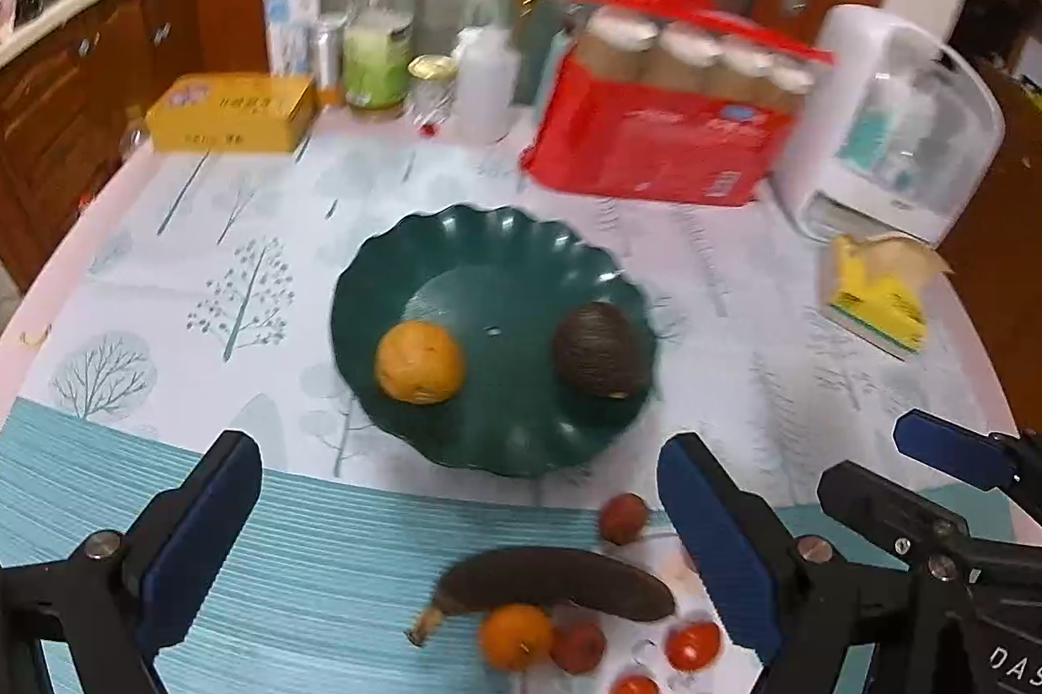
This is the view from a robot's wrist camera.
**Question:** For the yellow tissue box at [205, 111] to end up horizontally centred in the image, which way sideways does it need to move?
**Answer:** right

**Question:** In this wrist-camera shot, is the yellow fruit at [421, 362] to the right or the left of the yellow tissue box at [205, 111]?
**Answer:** right

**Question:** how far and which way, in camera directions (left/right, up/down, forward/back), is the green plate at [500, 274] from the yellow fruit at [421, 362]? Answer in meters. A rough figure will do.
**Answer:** right by 0.06; up by 0.06; forward by 0.11

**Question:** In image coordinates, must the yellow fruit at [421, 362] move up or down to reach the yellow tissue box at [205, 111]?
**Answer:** up

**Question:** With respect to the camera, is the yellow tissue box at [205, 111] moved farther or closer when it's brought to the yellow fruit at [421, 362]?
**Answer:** closer

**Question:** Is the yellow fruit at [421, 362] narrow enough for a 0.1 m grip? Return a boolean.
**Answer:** true

